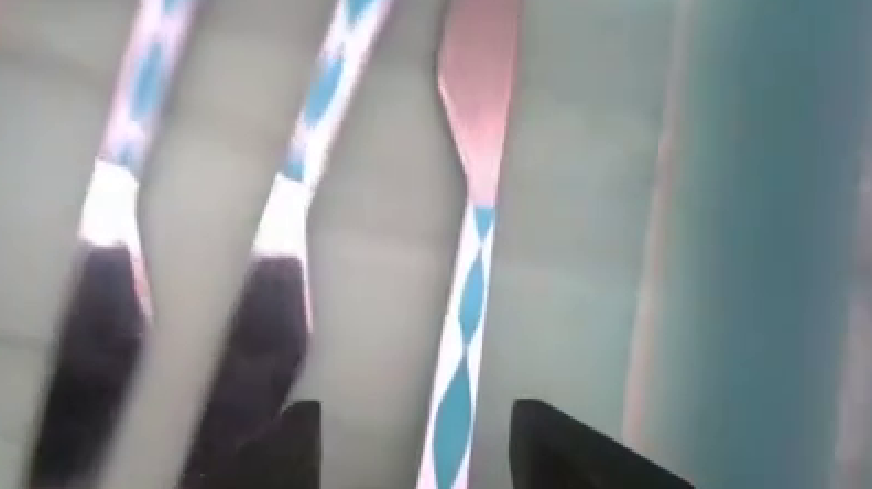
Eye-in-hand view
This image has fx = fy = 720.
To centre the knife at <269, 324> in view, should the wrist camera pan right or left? Left.
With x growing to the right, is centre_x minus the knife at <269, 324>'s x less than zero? No.
